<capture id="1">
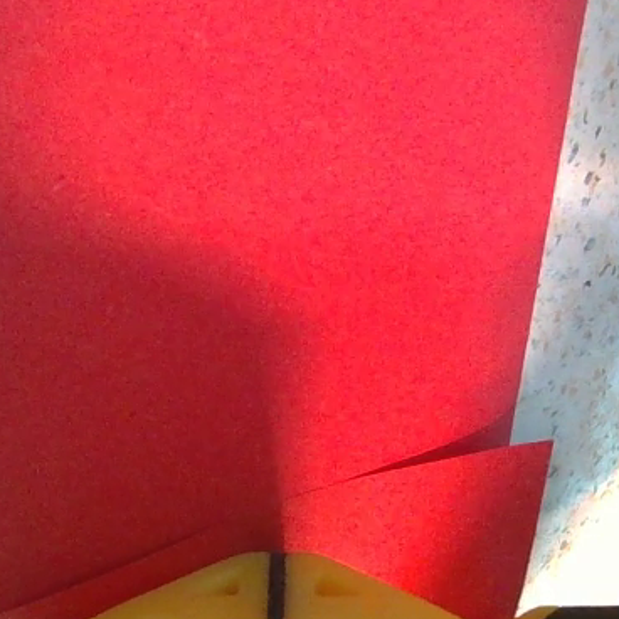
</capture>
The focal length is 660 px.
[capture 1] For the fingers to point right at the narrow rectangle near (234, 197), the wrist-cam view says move up.
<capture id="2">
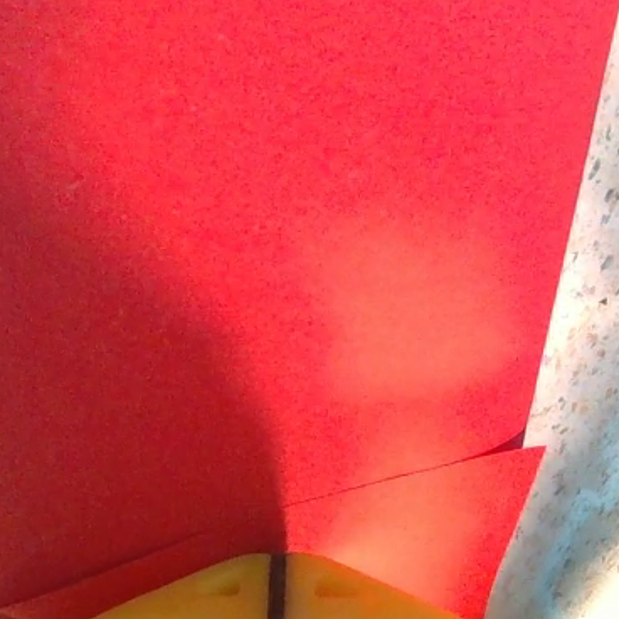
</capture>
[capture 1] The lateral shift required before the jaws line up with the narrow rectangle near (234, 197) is 0.5cm to the left.
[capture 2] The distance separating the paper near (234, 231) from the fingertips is 5.2cm.
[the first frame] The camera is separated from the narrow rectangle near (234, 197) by 7.2cm.
